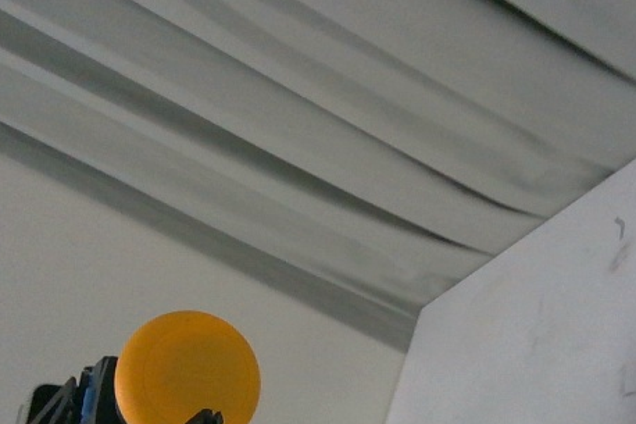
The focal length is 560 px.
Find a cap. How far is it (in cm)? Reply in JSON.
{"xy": [186, 378], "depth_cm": 14.5}
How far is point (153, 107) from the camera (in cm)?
66.0
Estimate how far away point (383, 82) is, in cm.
54.7
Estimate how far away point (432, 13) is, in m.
0.47
